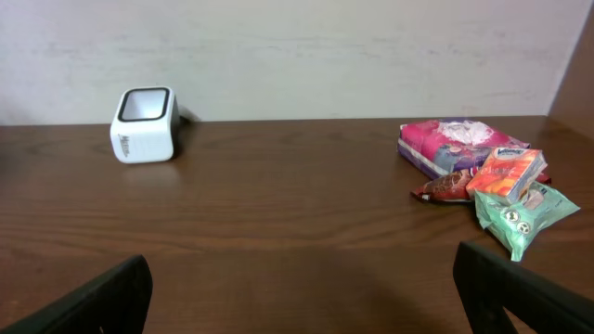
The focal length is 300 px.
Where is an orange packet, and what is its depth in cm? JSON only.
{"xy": [506, 174], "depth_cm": 33.8}
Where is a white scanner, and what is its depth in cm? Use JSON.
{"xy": [144, 125], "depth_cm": 45.0}
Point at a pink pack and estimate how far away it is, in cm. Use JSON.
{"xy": [455, 143], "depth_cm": 40.1}
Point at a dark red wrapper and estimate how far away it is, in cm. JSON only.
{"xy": [445, 189], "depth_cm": 36.8}
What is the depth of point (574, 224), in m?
0.352
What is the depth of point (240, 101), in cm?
59.6
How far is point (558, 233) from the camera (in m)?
0.339
